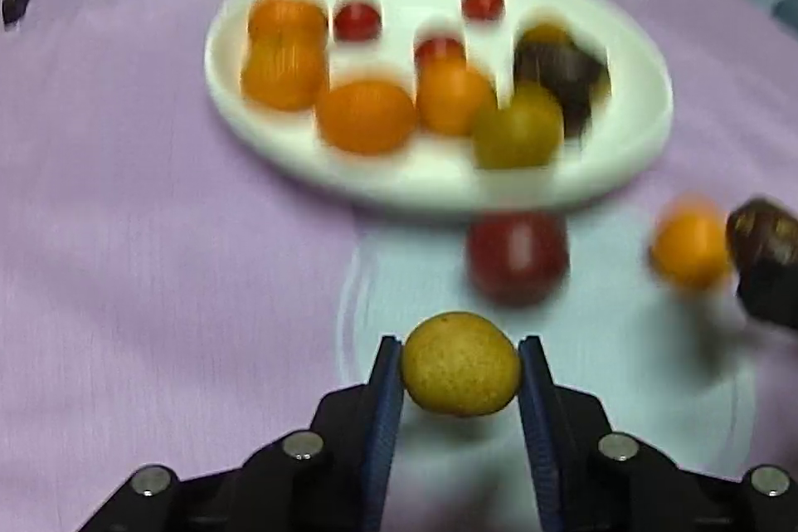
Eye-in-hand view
Towing the cherry tomato located at (483, 5) and the red tomato located at (515, 252) away from the lens together, is the red tomato located at (515, 252) the trailing one? Answer in JSON. Answer: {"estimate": "yes"}
Making a collage where they overlap and the real depth order is kept, which of the red tomato located at (515, 252) or the cherry tomato located at (483, 5) goes behind? Answer in JSON. Answer: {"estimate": "the cherry tomato"}
